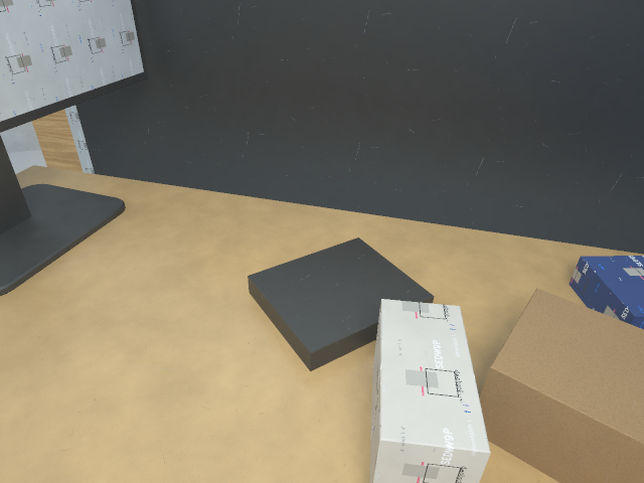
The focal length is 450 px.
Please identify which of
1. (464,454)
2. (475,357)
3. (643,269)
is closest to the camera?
(464,454)

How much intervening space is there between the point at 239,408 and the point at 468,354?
18.3cm

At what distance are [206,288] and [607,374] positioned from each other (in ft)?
1.20

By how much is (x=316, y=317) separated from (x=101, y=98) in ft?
2.07

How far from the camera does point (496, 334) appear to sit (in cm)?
43.6

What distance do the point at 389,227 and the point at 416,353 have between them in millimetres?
308

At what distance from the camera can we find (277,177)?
792 millimetres

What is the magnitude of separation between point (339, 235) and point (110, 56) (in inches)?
16.51

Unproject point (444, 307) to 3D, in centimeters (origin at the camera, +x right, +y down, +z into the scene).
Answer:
(9.4, 5.1, 34.5)

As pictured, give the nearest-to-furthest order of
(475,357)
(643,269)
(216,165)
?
(475,357) → (643,269) → (216,165)

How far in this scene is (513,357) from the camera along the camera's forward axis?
0.32 m

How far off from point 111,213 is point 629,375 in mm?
579

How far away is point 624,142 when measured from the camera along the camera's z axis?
62.2 cm

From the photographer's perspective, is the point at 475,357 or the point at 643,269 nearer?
the point at 475,357

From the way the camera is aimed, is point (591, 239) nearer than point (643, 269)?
No

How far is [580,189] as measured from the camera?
2.200 ft

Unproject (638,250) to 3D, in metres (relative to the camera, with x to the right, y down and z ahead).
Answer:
(0.489, 0.013, 0.697)

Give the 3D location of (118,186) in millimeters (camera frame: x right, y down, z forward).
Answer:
(-308, -83, 680)

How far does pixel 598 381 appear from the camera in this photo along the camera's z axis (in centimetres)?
30.0

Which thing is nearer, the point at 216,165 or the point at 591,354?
the point at 591,354

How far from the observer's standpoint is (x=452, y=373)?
0.29 metres

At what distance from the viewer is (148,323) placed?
438 mm

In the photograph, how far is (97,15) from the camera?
0.61 meters
